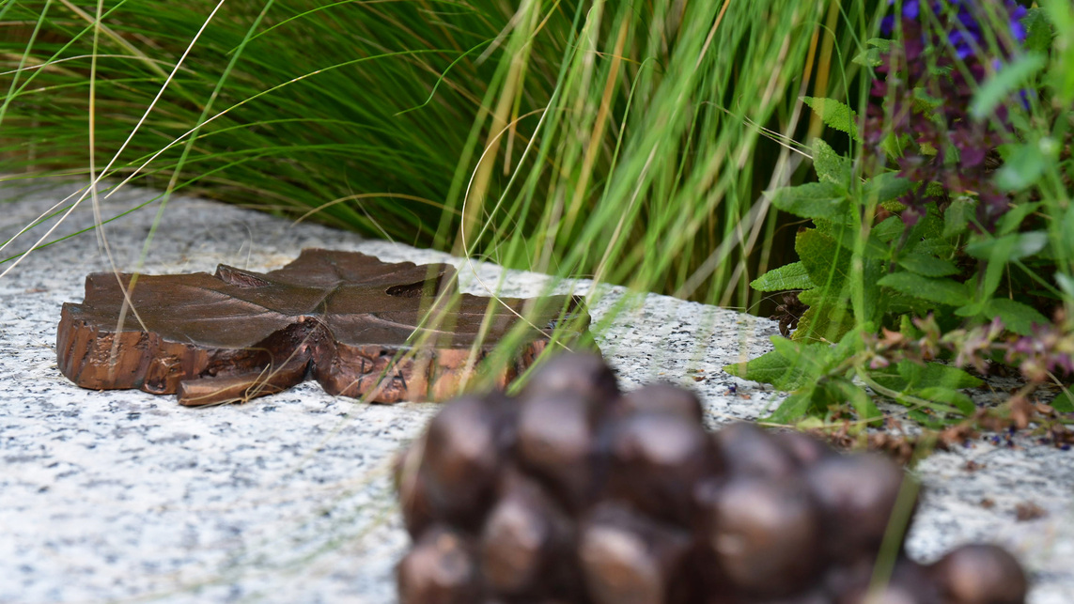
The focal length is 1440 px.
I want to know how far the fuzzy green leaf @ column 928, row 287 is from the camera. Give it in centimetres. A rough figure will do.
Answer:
Roughly 59 centimeters.
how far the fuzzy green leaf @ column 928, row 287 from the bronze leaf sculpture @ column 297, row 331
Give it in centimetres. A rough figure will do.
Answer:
Best guess: 28 centimeters.
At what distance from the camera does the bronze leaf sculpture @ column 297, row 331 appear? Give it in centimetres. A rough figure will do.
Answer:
67 centimeters or so.
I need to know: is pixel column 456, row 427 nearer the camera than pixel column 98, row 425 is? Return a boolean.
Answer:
True
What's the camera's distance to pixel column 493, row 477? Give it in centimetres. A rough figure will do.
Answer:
About 46 centimeters from the camera.
